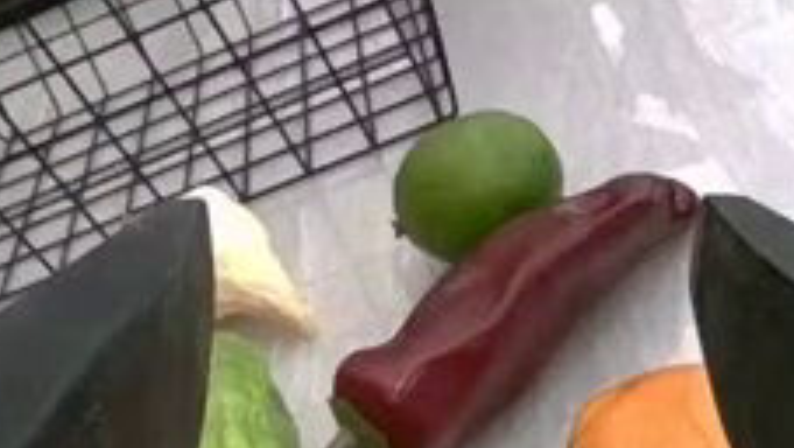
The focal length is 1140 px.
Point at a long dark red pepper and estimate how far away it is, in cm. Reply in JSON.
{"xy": [442, 379], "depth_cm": 29.0}
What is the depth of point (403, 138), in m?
0.450
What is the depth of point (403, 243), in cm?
39.3
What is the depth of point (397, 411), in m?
0.285
